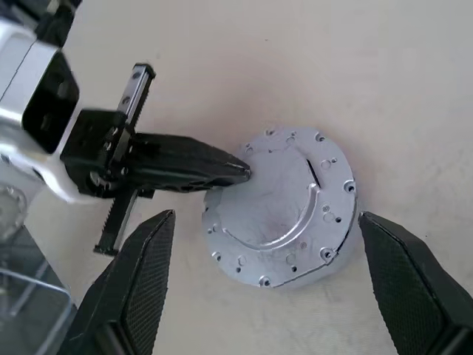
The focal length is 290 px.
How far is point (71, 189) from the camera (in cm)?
16.8
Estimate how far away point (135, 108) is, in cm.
17.2
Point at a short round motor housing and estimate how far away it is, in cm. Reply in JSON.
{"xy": [281, 228], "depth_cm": 14.8}
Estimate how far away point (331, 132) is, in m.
0.192
